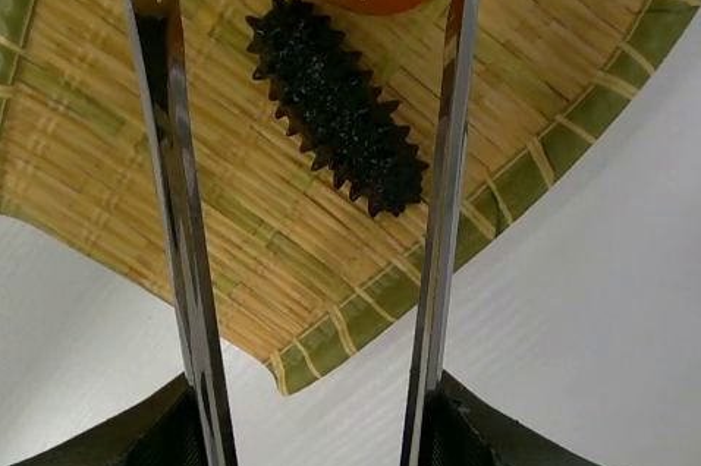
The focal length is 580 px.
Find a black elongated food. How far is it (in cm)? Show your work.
Pixel: (318, 85)
Edges: (263, 18), (408, 202)
Apparent size = sqrt((408 - 263)^2 + (202 - 18)^2) = 234 px
Actual size ≈ 6.9 cm
Depth = focal length * actual size / apparent size = 580 * 6.9 / 234 = 17.1 cm
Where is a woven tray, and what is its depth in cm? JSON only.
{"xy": [582, 12], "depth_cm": 16.4}
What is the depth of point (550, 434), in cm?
25.5
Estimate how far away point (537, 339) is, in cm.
23.5
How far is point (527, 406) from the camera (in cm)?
24.9
